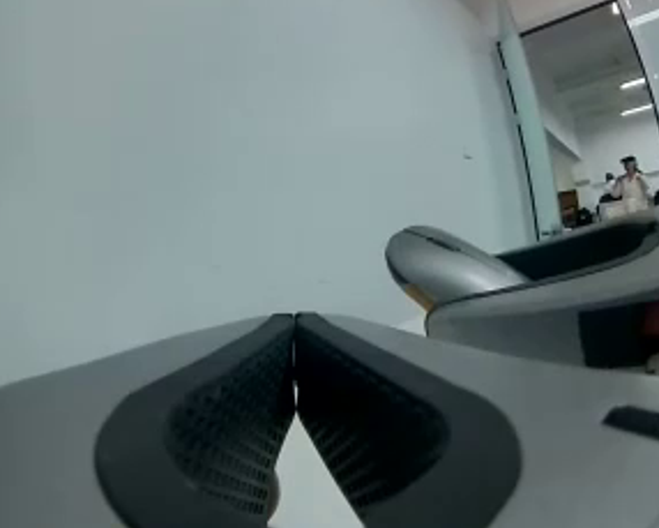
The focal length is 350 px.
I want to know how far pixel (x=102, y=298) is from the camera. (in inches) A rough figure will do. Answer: 21 inches
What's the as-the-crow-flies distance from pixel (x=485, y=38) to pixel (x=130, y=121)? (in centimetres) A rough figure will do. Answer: 268 centimetres
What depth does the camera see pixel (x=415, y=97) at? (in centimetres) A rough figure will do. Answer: 129 centimetres
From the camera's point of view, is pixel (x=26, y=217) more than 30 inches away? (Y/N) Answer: N
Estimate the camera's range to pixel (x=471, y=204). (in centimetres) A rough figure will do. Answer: 162 centimetres
